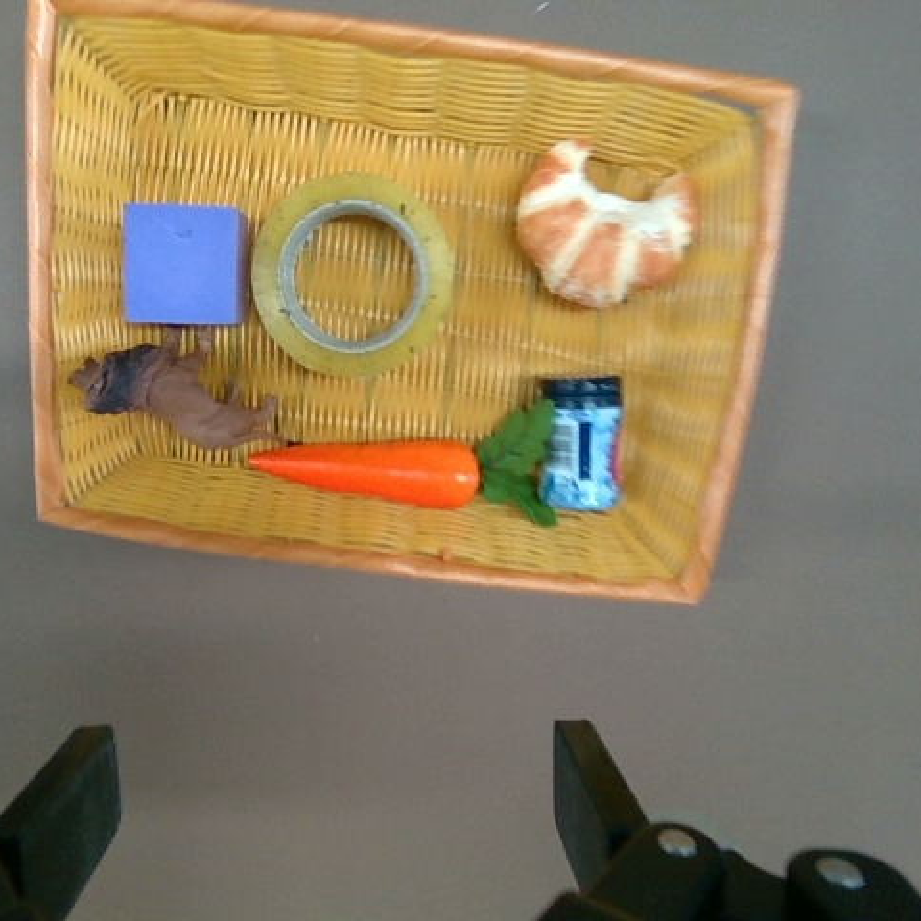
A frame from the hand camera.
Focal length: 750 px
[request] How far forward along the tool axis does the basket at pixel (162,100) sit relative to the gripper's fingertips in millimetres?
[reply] 293 mm
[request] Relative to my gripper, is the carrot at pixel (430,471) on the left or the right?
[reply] right
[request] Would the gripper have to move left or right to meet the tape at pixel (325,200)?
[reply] left
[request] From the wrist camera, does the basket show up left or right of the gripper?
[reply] left
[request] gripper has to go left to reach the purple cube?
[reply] yes
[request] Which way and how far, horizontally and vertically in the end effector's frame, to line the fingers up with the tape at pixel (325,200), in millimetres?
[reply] 19 mm left / 173 mm up
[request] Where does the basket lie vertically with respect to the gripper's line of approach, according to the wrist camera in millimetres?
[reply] 238 mm up
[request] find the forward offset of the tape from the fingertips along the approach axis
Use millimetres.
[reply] 258 mm
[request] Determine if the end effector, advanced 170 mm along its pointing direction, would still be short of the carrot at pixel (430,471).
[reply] yes
